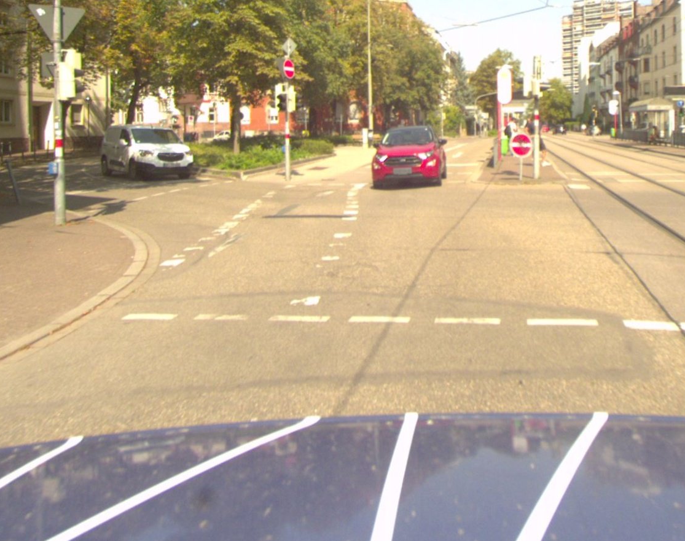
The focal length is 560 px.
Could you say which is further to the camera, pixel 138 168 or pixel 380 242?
pixel 138 168

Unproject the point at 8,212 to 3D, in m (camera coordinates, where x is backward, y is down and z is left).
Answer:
(-12.69, -1.33, 6.88)

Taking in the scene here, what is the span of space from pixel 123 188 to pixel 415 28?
49.2 m

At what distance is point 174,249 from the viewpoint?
910 cm

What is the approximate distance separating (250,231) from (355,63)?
3950 cm

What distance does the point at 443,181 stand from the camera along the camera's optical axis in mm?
16402

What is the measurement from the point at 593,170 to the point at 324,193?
32.1 feet

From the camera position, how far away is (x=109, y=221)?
11967 millimetres

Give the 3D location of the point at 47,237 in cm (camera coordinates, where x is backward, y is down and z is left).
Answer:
(-1001, -64, 478)

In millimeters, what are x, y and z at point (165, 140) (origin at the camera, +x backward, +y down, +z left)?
(-20027, -4603, 6123)

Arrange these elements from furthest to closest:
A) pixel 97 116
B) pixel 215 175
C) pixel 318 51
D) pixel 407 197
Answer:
pixel 97 116, pixel 318 51, pixel 215 175, pixel 407 197

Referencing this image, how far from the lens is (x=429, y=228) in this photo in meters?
9.21

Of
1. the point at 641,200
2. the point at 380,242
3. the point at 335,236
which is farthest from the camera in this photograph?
the point at 641,200

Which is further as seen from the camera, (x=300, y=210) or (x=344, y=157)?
(x=344, y=157)

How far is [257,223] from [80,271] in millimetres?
3489

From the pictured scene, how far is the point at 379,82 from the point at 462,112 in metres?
32.8

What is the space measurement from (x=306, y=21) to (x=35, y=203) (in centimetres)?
2430

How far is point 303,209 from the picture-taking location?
1201 centimetres

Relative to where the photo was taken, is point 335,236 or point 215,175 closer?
point 335,236

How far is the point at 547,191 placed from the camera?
1299 centimetres

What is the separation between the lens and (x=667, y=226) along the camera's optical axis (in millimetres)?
8454

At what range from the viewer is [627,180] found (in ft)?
48.2

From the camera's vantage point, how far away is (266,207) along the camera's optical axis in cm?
1254
